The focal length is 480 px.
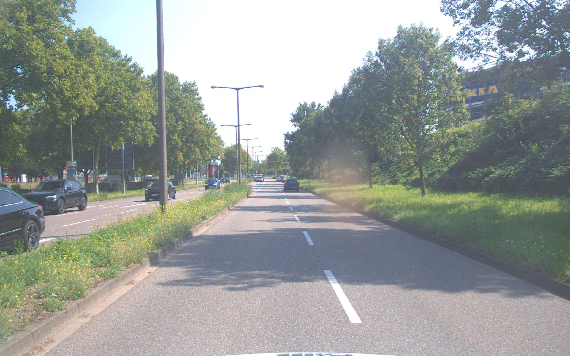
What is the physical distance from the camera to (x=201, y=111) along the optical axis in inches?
2590

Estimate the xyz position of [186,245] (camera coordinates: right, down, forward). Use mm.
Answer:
(-2337, 1517, 10875)

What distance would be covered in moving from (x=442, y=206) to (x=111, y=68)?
3224cm

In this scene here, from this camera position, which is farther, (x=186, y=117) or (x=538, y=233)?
(x=186, y=117)

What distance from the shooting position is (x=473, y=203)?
18.3 m

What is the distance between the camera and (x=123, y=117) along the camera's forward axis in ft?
129

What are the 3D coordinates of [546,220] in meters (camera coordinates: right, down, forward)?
(6.83, 1.14, 12.75)

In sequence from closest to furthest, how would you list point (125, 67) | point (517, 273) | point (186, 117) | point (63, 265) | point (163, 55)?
1. point (63, 265)
2. point (517, 273)
3. point (163, 55)
4. point (125, 67)
5. point (186, 117)

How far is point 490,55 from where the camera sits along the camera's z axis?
13.9 m

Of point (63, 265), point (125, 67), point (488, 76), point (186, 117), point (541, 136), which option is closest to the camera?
point (63, 265)

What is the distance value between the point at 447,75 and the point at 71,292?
22.2m

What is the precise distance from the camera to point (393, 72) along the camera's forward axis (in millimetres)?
25221

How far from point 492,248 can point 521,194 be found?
12658 millimetres

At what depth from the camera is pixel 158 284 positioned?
691cm

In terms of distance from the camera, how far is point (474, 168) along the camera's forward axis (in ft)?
88.5

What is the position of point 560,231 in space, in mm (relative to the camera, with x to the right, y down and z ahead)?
(6000, 1187, 10631)

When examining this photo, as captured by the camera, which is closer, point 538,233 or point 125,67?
point 538,233

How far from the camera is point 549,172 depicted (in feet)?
62.3

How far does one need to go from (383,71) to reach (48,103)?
19.5 meters

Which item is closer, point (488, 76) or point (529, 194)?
point (488, 76)

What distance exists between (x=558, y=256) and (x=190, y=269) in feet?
19.1

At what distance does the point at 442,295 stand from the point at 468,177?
21972mm

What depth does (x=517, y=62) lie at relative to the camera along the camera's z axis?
44.1 feet
